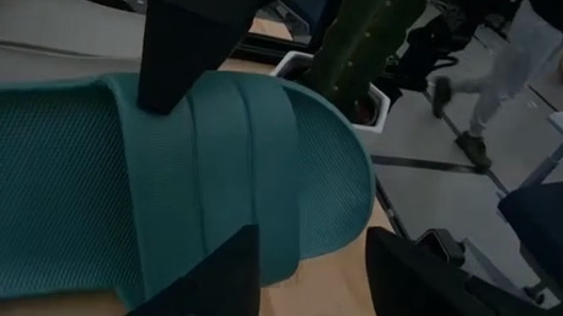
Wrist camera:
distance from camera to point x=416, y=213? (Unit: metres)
Estimated at 1.986 m.
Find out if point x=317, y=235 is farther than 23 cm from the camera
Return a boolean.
False
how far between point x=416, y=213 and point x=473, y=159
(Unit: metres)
That's roughly 0.874 m.
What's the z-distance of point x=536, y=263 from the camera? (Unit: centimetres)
The camera is 125.8 cm from point x=536, y=263.
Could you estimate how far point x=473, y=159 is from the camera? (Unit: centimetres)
It's roughly 258.7 cm from the lens.
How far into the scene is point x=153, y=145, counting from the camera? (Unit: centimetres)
Around 14.0 cm.
